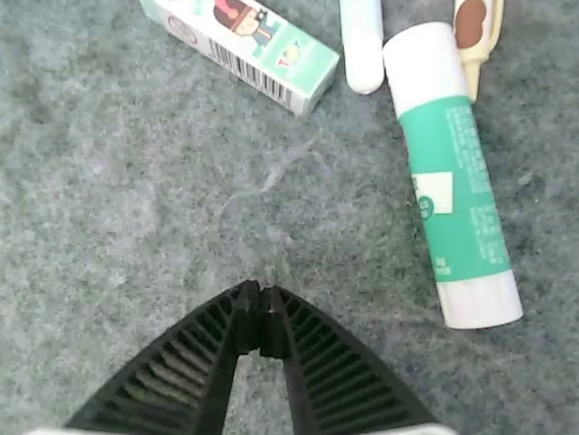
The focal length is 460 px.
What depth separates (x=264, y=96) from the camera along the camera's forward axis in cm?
14.6

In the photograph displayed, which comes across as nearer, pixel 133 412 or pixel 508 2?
pixel 133 412

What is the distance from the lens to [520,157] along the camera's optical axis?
0.457 feet

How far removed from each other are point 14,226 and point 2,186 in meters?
0.014

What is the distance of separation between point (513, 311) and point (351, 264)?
0.045 meters

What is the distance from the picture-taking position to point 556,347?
0.132 meters

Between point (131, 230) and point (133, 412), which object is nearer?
point (133, 412)

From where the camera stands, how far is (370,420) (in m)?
0.083

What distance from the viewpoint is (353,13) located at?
0.457ft

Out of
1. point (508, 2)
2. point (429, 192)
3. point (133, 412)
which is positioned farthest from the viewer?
point (508, 2)

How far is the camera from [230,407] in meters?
0.133

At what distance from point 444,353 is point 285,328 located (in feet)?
0.176

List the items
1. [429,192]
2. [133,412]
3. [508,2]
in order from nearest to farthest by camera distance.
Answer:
[133,412]
[429,192]
[508,2]

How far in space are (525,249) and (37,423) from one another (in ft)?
0.504

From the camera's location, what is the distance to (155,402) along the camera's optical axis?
0.086 m

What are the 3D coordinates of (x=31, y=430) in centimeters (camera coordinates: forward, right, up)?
(13.6, -7.6, -6.3)

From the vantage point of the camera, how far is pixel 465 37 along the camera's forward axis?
13.5 cm

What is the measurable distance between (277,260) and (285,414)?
4.5 cm

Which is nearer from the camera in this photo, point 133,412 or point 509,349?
point 133,412

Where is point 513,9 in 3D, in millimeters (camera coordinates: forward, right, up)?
(146, 72, 66)

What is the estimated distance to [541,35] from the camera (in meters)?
0.144

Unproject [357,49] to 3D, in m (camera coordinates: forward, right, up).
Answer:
(0.138, 0.021, 0.051)

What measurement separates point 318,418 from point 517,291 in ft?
0.229
